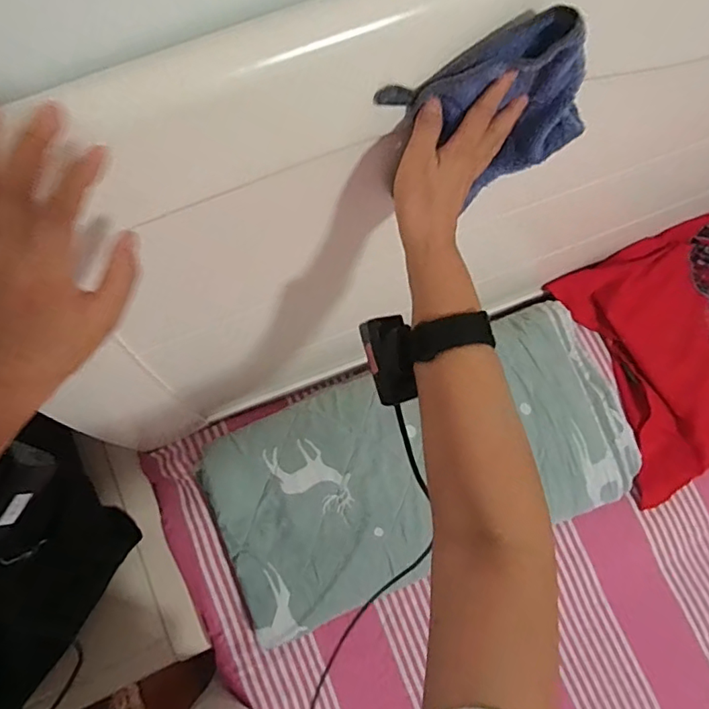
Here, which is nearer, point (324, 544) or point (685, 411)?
point (324, 544)

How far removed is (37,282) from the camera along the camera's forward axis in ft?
0.933

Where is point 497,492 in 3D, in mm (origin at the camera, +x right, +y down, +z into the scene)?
(87, 84, 325)

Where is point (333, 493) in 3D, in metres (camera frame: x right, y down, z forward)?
(-0.029, 0.193, 0.742)

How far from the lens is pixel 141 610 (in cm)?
78.8

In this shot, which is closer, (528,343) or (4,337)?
(4,337)

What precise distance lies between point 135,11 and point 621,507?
37.32 inches

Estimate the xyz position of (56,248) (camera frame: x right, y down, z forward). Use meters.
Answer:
(-0.158, -0.057, 0.284)

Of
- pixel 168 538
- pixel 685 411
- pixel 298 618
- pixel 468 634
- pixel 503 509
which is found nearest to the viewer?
pixel 468 634

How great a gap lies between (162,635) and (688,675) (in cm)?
82.6

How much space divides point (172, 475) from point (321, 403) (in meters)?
0.252

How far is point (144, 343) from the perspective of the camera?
0.538m

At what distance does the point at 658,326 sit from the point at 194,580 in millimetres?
811

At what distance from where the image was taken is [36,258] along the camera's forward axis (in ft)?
0.920

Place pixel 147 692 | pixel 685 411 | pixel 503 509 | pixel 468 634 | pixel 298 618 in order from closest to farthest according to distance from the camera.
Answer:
1. pixel 468 634
2. pixel 503 509
3. pixel 298 618
4. pixel 685 411
5. pixel 147 692

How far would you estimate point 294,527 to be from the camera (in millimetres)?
733

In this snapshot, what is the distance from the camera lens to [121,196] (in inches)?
14.79

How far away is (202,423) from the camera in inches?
31.73

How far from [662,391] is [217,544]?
739 mm

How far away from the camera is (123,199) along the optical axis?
1.239 feet

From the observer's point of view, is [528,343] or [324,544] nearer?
[324,544]

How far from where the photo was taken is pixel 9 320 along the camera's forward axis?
0.951 feet

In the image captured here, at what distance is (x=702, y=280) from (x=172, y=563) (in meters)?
0.947
